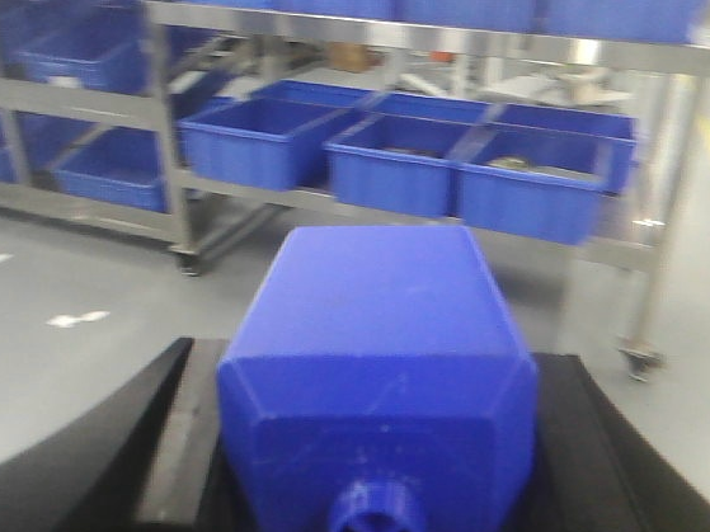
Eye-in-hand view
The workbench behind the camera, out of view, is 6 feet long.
what is distance between the surface at (48, 325) and the point seen at (375, 320)
Tell me briefly. Answer: Roughly 213 centimeters in a straight line.
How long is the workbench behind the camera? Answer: The workbench is 6 feet long.
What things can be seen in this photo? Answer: A glossy blue faceted object with a round knob, dark gripper parts, metal shelving on casters, blue bins and a grey floor are in view.
Is the camera closer to the point seen at (375, 320) than to the surface at (635, 357)? Answer: Yes
From this vantage point, how far off is the surface at (155, 106)? Tell me briefly. Answer: Estimated at 191 centimeters.
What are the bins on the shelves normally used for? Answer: Storing and sorting items
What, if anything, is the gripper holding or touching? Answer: The gripper is holding a shiny blue faceted block with a round knob.
